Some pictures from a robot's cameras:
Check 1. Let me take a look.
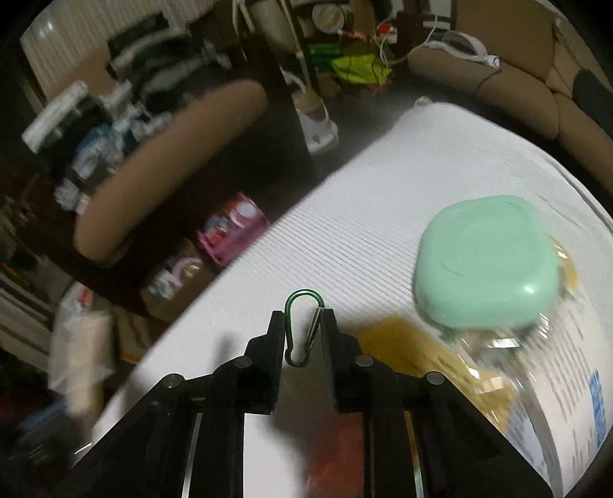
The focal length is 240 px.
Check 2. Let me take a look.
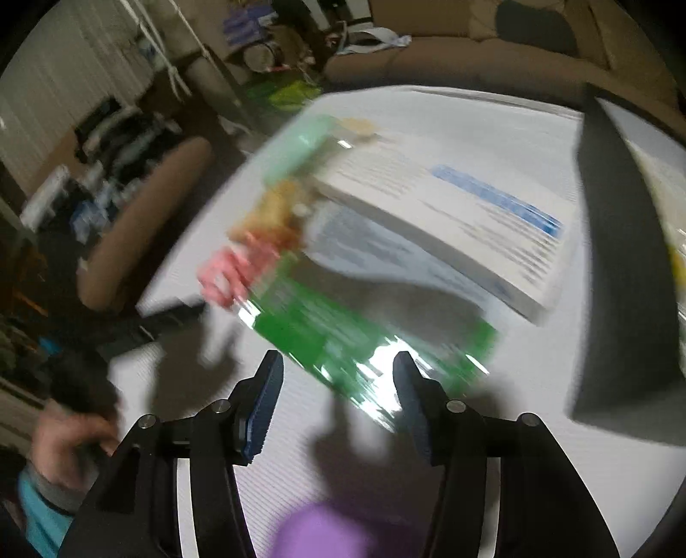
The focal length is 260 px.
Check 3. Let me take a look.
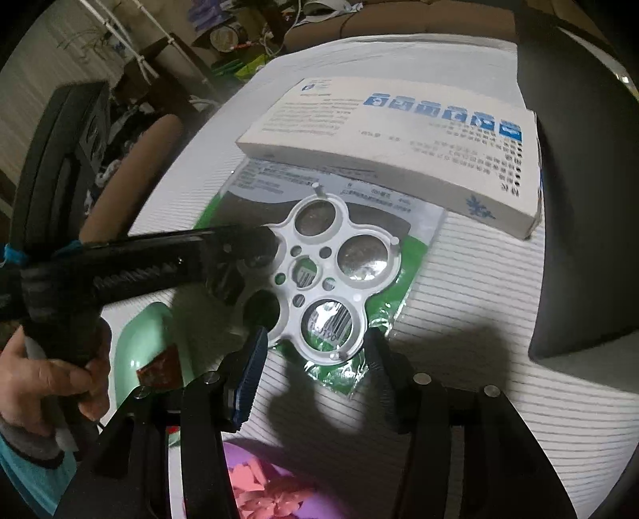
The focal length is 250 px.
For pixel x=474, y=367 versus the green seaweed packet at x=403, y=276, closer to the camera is pixel x=474, y=367.
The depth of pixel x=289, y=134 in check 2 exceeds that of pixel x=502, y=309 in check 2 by 29cm.
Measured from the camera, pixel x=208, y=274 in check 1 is 68cm away.
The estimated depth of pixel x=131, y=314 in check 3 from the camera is 25cm.
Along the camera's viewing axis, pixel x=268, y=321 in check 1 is 21cm out.
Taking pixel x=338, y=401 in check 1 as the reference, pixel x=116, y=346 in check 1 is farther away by 43cm.
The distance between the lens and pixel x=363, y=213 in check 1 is 24cm.
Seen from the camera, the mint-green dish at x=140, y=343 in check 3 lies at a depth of 20cm.
